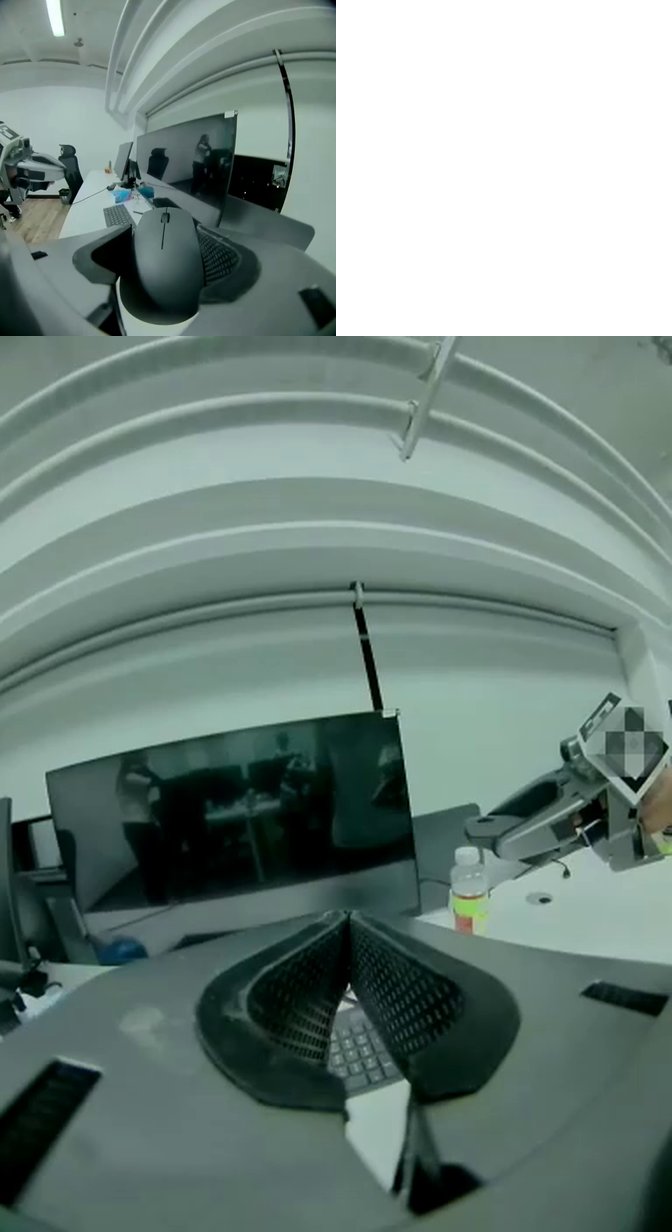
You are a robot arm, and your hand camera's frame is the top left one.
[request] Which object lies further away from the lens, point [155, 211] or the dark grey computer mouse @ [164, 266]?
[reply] Point [155, 211] is further away.
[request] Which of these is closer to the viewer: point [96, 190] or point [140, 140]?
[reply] point [140, 140]
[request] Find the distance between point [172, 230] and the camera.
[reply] Around 82 millimeters.
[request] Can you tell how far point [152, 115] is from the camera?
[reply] 1528 millimeters from the camera.
